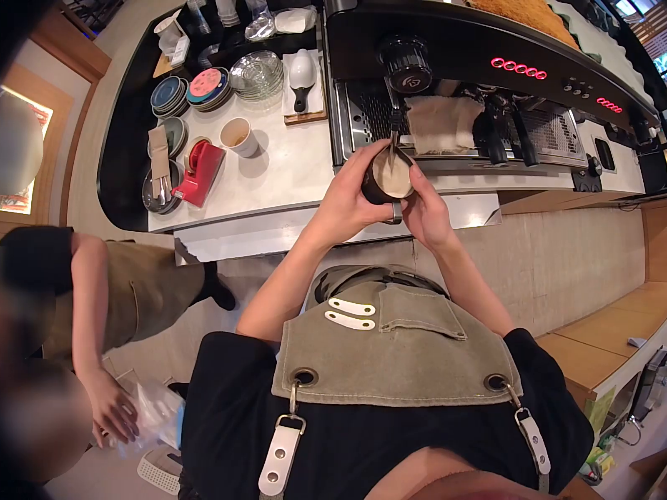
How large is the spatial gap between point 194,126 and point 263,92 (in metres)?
0.23

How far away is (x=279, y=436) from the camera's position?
0.17 meters

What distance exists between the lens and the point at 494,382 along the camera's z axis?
0.629 ft

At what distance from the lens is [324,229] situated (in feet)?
1.09

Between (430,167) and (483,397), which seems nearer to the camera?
(483,397)

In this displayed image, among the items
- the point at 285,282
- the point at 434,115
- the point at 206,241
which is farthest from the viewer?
the point at 206,241

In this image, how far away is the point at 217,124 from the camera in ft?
2.02

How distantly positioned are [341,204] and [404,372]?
0.21 metres

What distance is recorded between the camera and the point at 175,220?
0.61 metres

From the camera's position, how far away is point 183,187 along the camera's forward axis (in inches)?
21.00

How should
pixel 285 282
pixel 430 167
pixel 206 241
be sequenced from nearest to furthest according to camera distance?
pixel 285 282
pixel 430 167
pixel 206 241

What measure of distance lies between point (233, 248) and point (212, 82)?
49.1cm

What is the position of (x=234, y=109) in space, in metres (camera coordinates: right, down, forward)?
(-0.287, -0.391, 0.606)

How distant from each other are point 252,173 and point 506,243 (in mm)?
1604

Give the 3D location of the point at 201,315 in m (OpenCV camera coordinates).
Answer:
(-0.860, 0.418, 1.464)

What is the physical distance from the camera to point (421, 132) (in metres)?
0.44

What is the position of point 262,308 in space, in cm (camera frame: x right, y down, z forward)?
(-10.9, 8.8, 37.5)

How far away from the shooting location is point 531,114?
43.6 cm

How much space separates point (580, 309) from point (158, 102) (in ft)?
9.71

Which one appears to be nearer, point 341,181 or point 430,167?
point 341,181

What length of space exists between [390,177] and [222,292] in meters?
1.48

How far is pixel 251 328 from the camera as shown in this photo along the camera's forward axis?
374 millimetres

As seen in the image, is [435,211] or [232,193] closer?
[435,211]
